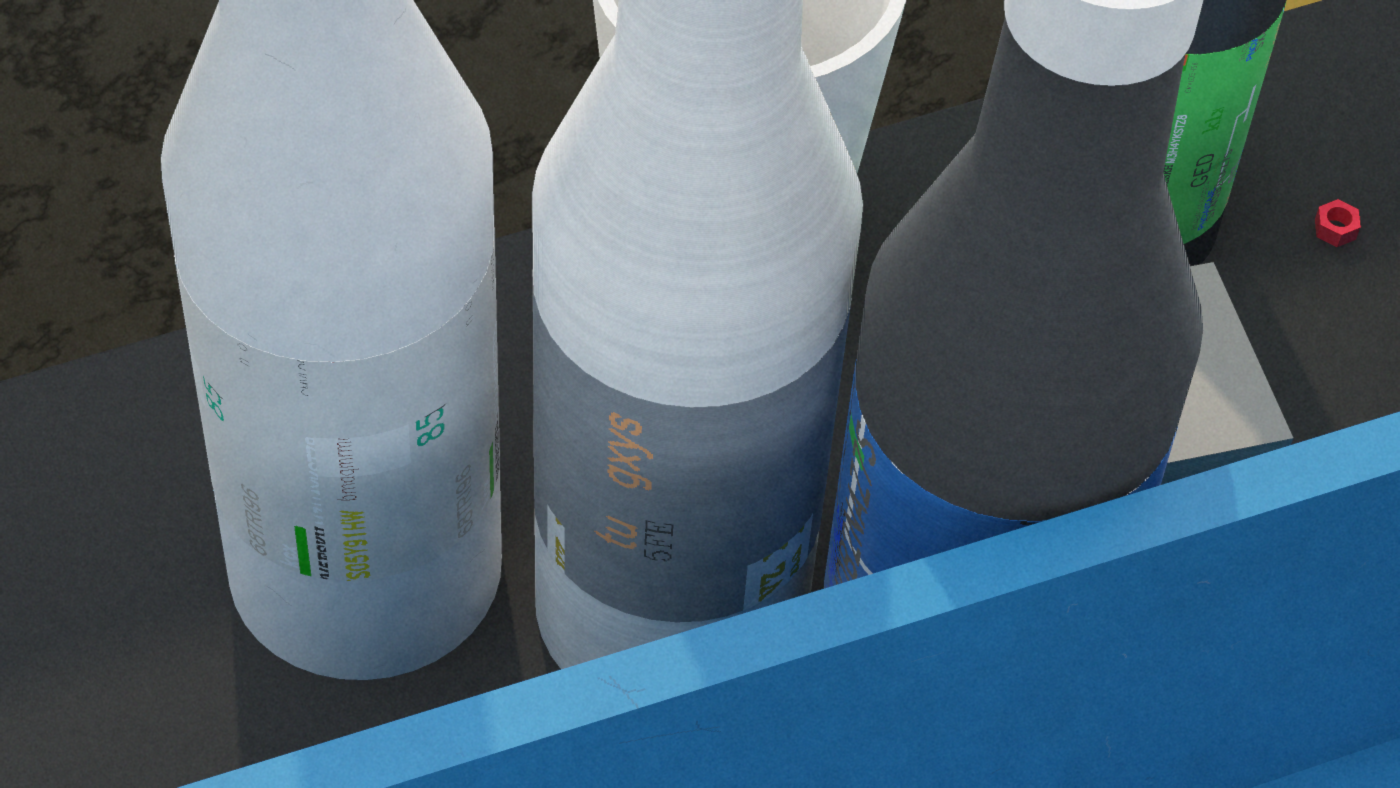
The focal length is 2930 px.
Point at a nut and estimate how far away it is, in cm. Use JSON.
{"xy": [1340, 215], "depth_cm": 71.4}
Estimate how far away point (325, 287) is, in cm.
51.8
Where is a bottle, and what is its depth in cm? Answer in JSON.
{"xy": [1028, 300], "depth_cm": 48.7}
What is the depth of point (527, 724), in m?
0.49
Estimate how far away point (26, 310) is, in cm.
106.3
